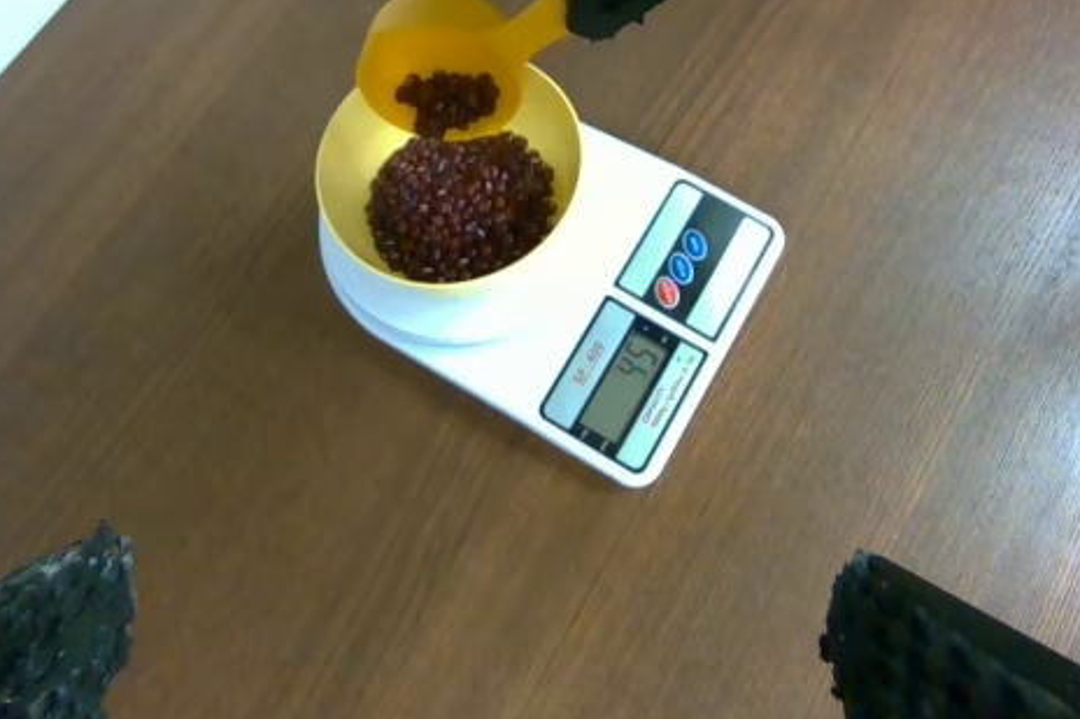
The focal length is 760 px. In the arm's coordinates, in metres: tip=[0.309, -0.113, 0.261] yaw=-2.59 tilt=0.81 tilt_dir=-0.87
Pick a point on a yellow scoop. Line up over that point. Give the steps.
Yellow scoop: pixel (441, 31)
Going straight down, the gripper lands at: (579, 593)
Error right in the image ≈ -0.037 m
Error up in the image ≈ 0.193 m
Image right, in the arm's axes = (cos(yaw), sin(yaw)) = (cos(-2.59), sin(-2.59)) = (-0.852, -0.524)
Image up, in the arm's axes = (-sin(yaw), cos(yaw)) = (0.524, -0.852)
Move = error right × image right + error up × image up = -0.037 × (-0.852, -0.524) + 0.193 × (0.524, -0.852) = (0.133, -0.145) m
Target = tip + move = (0.309, -0.113) + (0.133, -0.145) = (0.442, -0.258) m
Length of the move = √(0.133² + (-0.145)²) = 0.197 m
Already lined up (within 0.02 m)? 0.197 ≥ 0.02, so no
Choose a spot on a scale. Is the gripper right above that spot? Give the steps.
Scale: pixel (587, 354)
Going straight down, the gripper lands at: (579, 593)
Error right in the image ≈ 0.009 m
Error up in the image ≈ 0.107 m
Image right, in the arm's axes = (cos(yaw), sin(yaw)) = (cos(-2.59), sin(-2.59)) = (-0.852, -0.524)
Image up, in the arm's axes = (-sin(yaw), cos(yaw)) = (0.524, -0.852)
Move = error right × image right + error up × image up = 0.009 × (-0.852, -0.524) + 0.107 × (0.524, -0.852) = (0.048, -0.096) m
Target = tip + move = (0.309, -0.113) + (0.048, -0.096) = (0.357, -0.209) m
Length of the move = √(0.048² + (-0.096)²) = 0.107 m
Lined up (within 0.02 m)? 0.107 ≥ 0.02, so no
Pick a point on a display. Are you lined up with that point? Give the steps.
Display: pixel (608, 415)
Going straight down, the gripper lands at: (579, 593)
Error right in the image ≈ 0.017 m
Error up in the image ≈ 0.079 m
Image right, in the arm's axes = (cos(yaw), sin(yaw)) = (cos(-2.59), sin(-2.59)) = (-0.852, -0.524)
Image up, in the arm's axes = (-sin(yaw), cos(yaw)) = (0.524, -0.852)
Move = error right × image right + error up × image up = 0.017 × (-0.852, -0.524) + 0.079 × (0.524, -0.852) = (0.027, -0.076) m
Target = tip + move = (0.309, -0.113) + (0.027, -0.076) = (0.336, -0.189) m
Length of the move = √(0.027² + (-0.076)²) = 0.081 m
Lined up (within 0.02 m)? 0.081 ≥ 0.02, so no
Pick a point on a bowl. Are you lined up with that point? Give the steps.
Bowl: pixel (359, 143)
Going straight down, the gripper lands at: (579, 593)
Error right in the image ≈ -0.094 m
Error up in the image ≈ 0.200 m
Image right, in the arm's axes = (cos(yaw), sin(yaw)) = (cos(-2.59), sin(-2.59)) = (-0.852, -0.524)
Image up, in the arm's axes = (-sin(yaw), cos(yaw)) = (0.524, -0.852)
Move = error right × image right + error up × image up = -0.094 × (-0.852, -0.524) + 0.200 × (0.524, -0.852) = (0.185, -0.121) m
Target = tip + move = (0.309, -0.113) + (0.185, -0.121) = (0.494, -0.234) m
Length of the move = √(0.185² + (-0.121)²) = 0.221 m
Lined up (within 0.02 m)? 0.221 ≥ 0.02, so no
